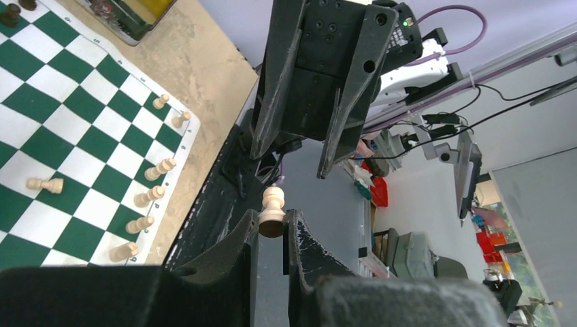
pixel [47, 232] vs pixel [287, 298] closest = pixel [47, 232]
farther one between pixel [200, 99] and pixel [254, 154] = pixel [200, 99]
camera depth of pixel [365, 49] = 189 mm
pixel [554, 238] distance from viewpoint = 2259 mm
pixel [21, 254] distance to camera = 269 mm
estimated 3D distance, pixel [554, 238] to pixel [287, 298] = 2701 mm
